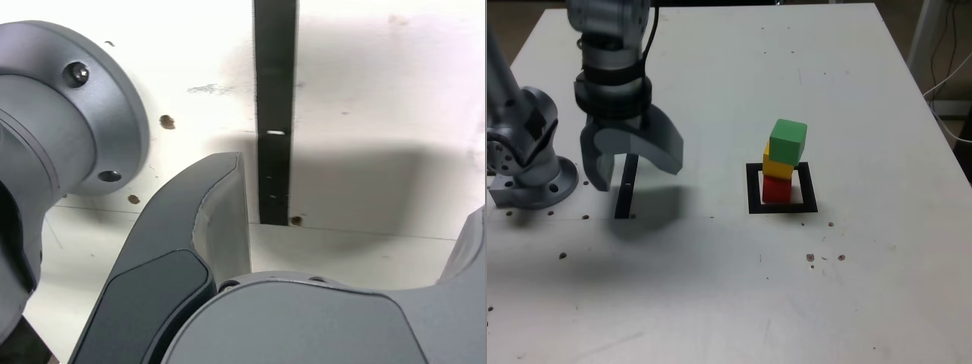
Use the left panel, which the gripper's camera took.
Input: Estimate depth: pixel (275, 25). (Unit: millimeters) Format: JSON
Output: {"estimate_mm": 134}
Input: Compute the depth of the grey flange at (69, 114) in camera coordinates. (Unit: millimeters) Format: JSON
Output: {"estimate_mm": 147}
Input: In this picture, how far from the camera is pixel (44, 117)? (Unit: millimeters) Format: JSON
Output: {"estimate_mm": 135}
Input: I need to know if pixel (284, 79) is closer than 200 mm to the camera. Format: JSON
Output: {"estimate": true}
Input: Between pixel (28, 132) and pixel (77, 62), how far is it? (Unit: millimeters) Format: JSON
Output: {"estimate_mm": 43}
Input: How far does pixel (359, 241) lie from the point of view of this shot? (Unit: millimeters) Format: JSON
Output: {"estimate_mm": 198}
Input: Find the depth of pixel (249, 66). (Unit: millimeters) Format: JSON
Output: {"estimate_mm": 146}
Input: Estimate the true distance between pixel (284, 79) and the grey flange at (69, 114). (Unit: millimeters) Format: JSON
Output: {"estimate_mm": 109}
